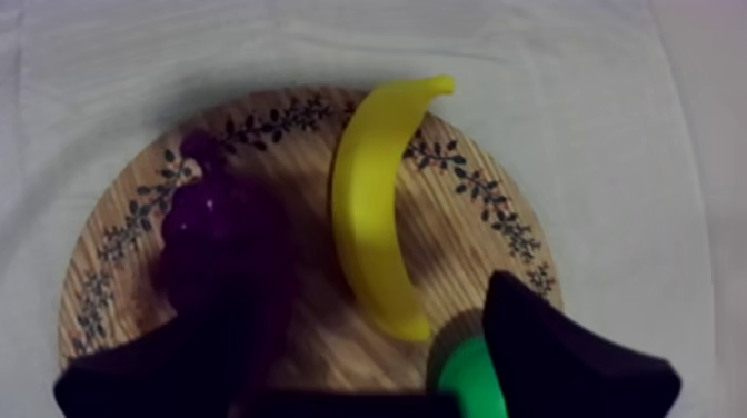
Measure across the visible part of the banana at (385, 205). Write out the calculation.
Physical size ~ 12.7 cm
Endpoints: (374, 321), (398, 81)
Size in the image = sqrt((398 - 374)**2 + (321 - 81)**2) = 241 px
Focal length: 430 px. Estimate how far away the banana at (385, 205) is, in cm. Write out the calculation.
Depth = focal length * physical size / size in the image = 430 * 12.7 / 241 = 22.7 cm
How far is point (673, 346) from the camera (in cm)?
31.7
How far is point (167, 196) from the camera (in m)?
0.203
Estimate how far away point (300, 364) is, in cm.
22.3
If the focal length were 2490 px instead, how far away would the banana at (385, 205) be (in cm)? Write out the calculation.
Depth = focal length * physical size / size in the image = 2490 * 12.7 / 241 = 131.2 cm
